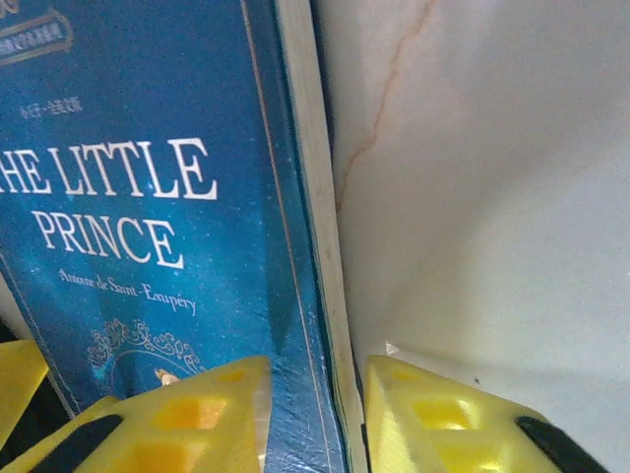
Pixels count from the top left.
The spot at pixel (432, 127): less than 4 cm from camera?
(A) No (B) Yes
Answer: (A)
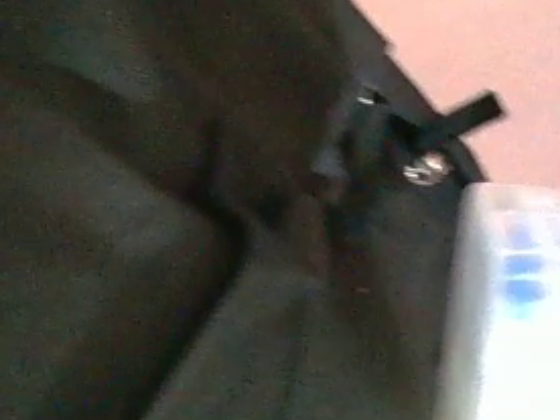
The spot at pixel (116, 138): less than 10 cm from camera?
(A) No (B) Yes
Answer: (A)
